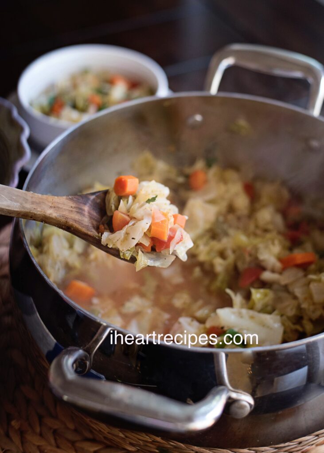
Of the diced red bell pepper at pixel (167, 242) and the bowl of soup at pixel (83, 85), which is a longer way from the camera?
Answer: The bowl of soup.
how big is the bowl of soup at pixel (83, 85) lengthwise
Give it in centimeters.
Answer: 13.5 centimetres.
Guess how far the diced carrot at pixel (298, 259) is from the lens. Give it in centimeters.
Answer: 55.4 centimetres.
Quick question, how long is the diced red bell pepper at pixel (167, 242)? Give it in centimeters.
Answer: 1.9 centimetres.
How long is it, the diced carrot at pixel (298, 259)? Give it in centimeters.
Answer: 2.6 centimetres.
